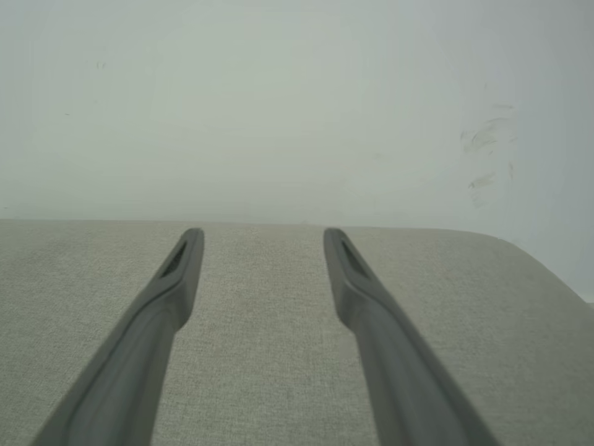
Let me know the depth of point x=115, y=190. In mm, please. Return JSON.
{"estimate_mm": 645}
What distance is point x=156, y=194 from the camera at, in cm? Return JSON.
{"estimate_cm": 64.9}
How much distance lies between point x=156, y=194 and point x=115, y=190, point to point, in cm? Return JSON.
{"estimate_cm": 10.0}
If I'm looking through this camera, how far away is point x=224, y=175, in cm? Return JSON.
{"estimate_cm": 62.8}
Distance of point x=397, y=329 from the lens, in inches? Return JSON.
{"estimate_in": 2.8}
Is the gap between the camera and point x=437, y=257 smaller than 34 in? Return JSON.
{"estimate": true}
